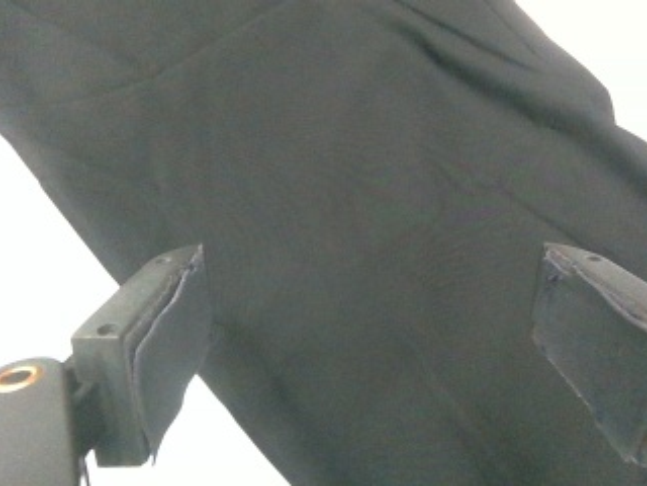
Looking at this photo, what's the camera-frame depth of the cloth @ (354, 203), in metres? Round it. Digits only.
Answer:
0.16
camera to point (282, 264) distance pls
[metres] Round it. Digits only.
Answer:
0.15
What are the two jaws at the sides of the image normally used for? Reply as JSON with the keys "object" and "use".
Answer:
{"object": "gripper jaws", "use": "grasping and holding objects"}
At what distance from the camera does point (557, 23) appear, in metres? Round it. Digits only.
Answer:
0.22
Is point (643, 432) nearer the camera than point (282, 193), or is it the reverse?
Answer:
point (643, 432)
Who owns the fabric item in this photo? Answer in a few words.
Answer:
Can't tell from the photo.
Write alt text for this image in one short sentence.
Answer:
A dark, slightly wrinkled piece of fabric lies on a bright white surface between two gripper fingers.
